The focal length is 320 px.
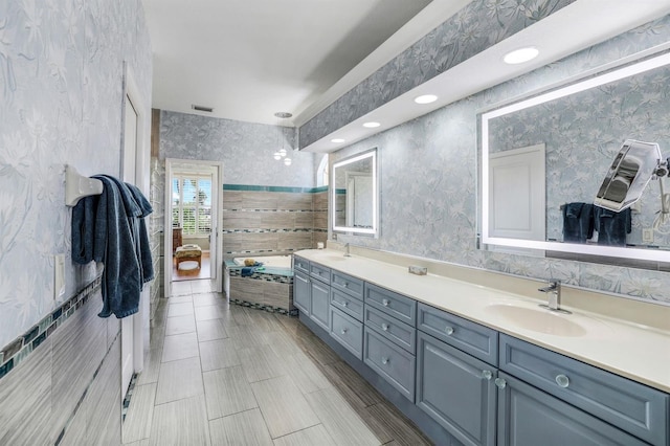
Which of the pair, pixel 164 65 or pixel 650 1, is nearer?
pixel 650 1

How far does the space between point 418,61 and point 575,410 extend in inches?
79.4

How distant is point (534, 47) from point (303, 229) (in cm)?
461

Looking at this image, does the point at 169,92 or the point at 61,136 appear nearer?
the point at 61,136

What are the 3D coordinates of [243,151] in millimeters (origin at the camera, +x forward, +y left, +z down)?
(5465, 1540, -1206)

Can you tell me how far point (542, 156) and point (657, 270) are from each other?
78 centimetres

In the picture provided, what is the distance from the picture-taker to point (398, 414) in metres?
2.19

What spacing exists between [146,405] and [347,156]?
122 inches

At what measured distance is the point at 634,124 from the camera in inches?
59.1

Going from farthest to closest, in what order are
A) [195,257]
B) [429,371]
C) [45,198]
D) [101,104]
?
1. [195,257]
2. [429,371]
3. [101,104]
4. [45,198]

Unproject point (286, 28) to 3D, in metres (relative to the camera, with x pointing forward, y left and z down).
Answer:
(2.76, 0.41, -1.65)

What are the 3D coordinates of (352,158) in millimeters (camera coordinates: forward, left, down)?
(3891, -207, -771)

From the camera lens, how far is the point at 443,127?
2.55 m

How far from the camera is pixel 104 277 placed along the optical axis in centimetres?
118

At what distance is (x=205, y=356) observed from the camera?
3.02 metres

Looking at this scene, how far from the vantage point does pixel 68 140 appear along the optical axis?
40.9 inches

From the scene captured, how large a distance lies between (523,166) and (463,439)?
61.5 inches

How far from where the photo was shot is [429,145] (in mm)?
2691

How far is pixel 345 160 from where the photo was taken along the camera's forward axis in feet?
13.2

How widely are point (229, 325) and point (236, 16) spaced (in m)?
3.14

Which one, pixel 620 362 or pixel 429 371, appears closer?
pixel 620 362

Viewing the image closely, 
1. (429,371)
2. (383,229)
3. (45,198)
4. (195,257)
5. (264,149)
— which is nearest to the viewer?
(45,198)

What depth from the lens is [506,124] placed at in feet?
6.82
